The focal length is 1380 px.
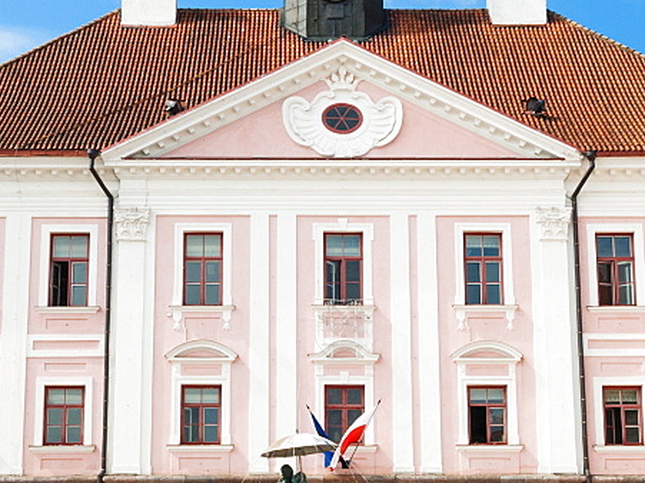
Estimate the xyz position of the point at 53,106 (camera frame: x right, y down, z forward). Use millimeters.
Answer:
(-7042, -3537, 36214)

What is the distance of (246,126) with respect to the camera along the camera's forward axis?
34.5 m

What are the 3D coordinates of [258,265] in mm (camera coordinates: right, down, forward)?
(-1578, 580, 33806)

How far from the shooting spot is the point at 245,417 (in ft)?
108

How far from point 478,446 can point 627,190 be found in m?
7.54

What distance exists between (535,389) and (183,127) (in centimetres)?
1067

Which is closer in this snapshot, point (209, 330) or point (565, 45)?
point (209, 330)

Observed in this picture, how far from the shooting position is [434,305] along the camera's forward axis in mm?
33570

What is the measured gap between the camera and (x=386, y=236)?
34047 millimetres

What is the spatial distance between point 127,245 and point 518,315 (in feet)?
31.8

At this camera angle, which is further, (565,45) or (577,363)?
(565,45)

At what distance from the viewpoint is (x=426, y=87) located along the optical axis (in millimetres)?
34140

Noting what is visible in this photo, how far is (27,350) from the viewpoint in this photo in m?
33.2

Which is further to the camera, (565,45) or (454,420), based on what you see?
(565,45)

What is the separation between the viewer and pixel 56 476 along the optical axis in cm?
3233

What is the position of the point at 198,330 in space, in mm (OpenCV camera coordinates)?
(-3016, 2168, 33389)

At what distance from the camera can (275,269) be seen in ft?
111

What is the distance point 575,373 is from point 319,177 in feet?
25.8

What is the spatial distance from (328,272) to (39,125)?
330 inches

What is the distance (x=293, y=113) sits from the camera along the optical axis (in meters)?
34.6

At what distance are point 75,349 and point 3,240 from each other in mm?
3291
